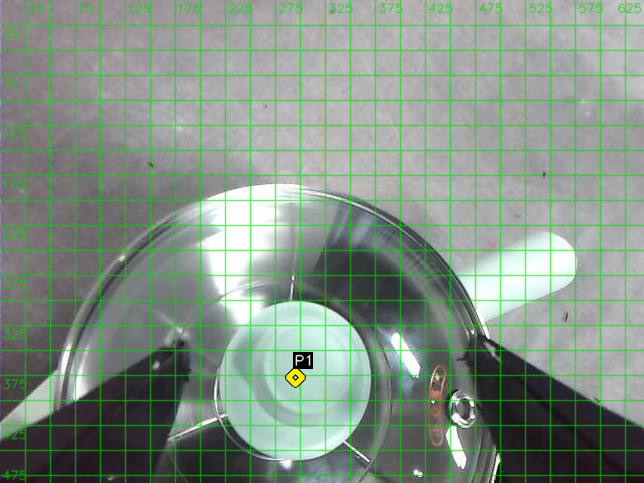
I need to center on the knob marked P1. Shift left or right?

left

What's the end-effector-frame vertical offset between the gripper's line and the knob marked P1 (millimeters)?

9 mm down

